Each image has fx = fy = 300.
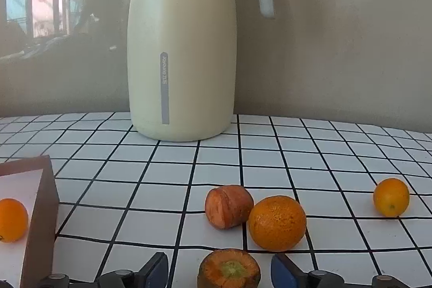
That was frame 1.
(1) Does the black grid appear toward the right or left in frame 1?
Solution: left
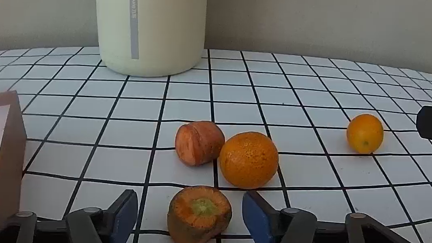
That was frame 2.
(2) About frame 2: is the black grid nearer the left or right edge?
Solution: left
